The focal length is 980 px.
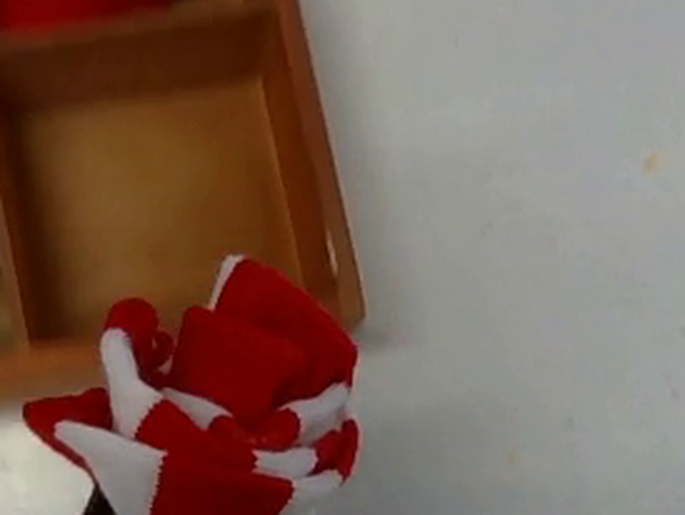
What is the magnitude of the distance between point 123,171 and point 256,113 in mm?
45

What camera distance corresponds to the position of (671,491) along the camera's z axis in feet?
1.009

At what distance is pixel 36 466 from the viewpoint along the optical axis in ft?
0.903

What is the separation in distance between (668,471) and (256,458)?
0.759 ft

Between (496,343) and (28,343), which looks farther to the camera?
(496,343)

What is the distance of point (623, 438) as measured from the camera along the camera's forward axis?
0.309m

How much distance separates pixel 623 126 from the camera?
33.6 cm

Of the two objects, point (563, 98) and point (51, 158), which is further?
point (563, 98)

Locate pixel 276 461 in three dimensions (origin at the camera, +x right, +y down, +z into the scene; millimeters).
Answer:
(-8, 24, 114)

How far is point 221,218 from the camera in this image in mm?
302

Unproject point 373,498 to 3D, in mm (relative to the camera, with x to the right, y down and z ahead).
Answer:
(9, 73, 290)

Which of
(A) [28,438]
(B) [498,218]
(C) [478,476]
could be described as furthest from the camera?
(B) [498,218]

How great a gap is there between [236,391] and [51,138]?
200mm

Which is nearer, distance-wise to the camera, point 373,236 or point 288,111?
point 288,111

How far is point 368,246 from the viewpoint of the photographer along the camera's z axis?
311 millimetres

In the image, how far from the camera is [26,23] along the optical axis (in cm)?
26.7

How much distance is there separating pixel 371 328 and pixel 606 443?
8.2 cm

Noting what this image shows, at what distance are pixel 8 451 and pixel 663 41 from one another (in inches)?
9.84

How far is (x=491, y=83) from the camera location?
33.2cm

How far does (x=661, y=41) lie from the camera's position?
34.7cm

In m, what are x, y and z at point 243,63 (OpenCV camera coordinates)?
(-0.030, -0.057, 0.302)

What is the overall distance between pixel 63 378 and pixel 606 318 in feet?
0.562

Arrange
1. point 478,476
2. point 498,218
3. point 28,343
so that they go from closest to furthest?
point 28,343 < point 478,476 < point 498,218
